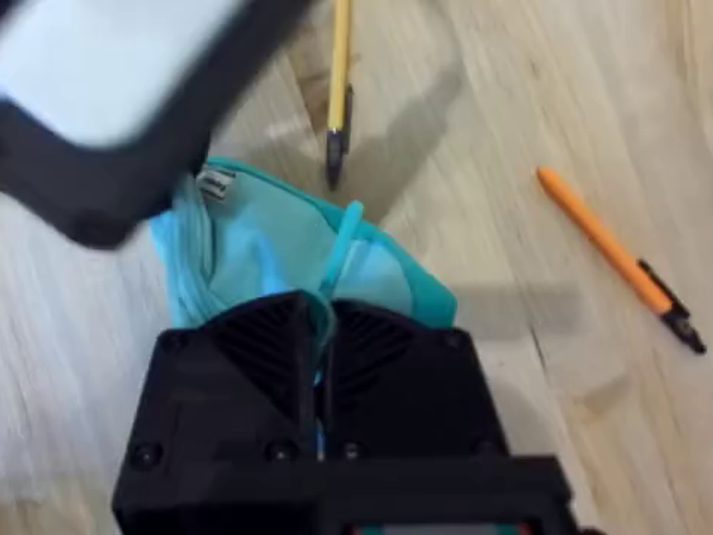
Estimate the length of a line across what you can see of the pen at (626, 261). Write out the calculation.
Actual size: about 14.5 cm
Endpoints: (544, 169), (705, 350)
Size in the image = sqrt((705 - 544)^2 + (350 - 169)^2) = 242 px
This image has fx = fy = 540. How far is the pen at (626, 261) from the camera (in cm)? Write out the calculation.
Depth = focal length * actual size / size in the image = 540 * 14.5 / 242 = 32.4 cm
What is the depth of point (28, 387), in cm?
37.5
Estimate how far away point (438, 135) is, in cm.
35.2
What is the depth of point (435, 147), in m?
0.352
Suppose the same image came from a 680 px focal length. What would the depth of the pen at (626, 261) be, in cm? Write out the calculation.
Depth = focal length * actual size / size in the image = 680 * 14.5 / 242 = 40.7 cm
